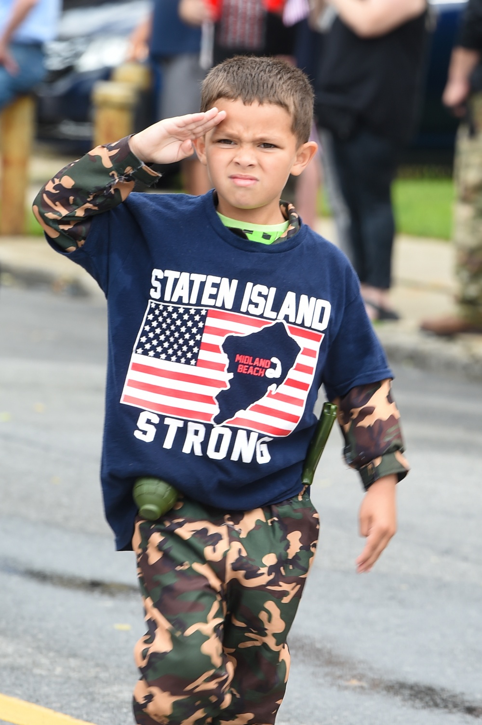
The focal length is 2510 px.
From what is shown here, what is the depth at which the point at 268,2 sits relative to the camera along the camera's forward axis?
575 inches

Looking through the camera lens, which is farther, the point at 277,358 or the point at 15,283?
the point at 15,283

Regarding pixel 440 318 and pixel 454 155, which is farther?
pixel 454 155

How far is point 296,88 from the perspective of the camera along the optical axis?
5113 millimetres

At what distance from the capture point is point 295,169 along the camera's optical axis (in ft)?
17.3

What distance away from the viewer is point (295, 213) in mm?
5332

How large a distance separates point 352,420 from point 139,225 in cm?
66

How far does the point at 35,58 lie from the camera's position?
1819 centimetres

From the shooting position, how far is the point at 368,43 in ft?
45.1

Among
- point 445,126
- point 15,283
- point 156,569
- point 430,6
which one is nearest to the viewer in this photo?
point 156,569

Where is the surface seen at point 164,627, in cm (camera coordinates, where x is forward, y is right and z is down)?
(480, -15, 51)

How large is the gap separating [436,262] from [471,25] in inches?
229

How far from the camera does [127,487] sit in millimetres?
5102

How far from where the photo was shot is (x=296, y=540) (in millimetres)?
5129

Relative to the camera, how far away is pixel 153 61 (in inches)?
742

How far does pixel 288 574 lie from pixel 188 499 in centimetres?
26

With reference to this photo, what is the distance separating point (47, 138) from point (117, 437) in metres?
19.5

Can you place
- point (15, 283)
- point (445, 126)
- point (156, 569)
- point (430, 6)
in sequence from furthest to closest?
point (445, 126) → point (15, 283) → point (430, 6) → point (156, 569)

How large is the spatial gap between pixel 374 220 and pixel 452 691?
782 cm

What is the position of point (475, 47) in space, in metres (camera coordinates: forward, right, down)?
(13.37, 1.25, -1.68)

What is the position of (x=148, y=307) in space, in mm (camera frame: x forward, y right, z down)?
(5148, -191, -113)

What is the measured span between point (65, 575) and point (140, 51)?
492 inches
